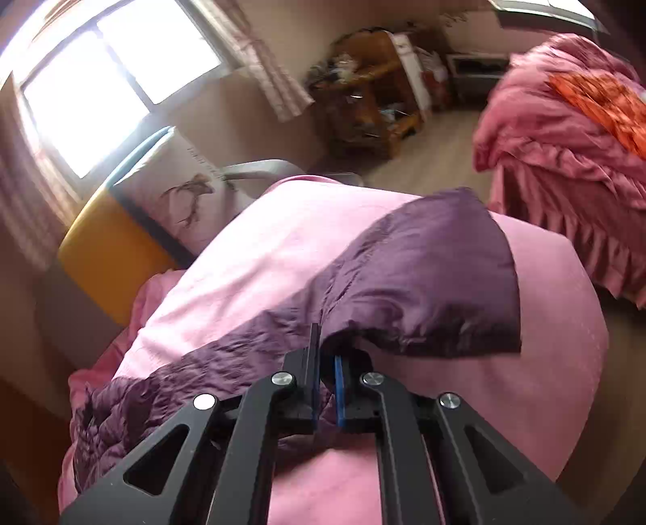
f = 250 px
**Question:** Which object, the pink sheet near (263, 250) or the spot at (170, 211), has more distance to the camera?
**Answer:** The spot at (170, 211).

**Question:** At which pixel can you see a cluttered wooden shelf, and how far away, in inches?
**Answer:** (372, 101), 46 inches

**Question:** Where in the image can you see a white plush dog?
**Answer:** This photo doesn't show any white plush dog.

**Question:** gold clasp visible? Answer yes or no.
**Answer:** No.

